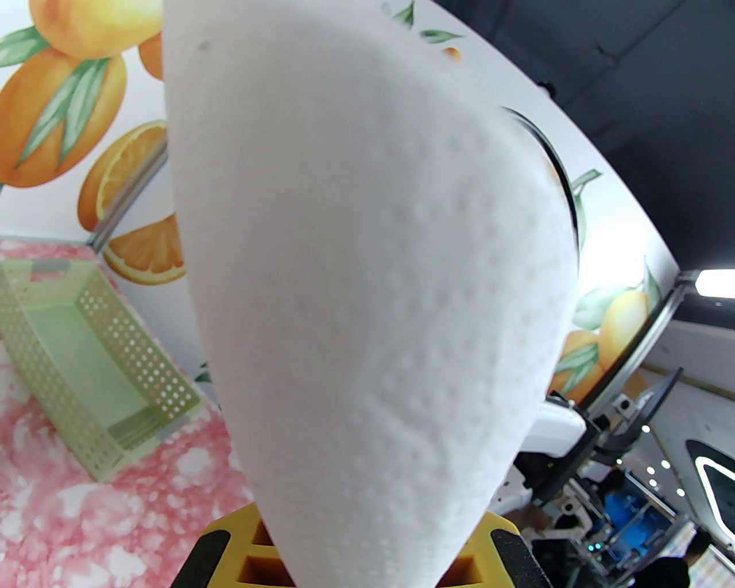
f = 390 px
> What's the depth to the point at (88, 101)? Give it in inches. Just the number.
16.8
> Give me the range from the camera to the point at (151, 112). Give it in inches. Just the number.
23.1
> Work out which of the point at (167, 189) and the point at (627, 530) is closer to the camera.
point at (167, 189)
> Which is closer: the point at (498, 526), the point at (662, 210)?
point at (498, 526)
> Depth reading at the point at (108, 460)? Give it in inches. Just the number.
12.0
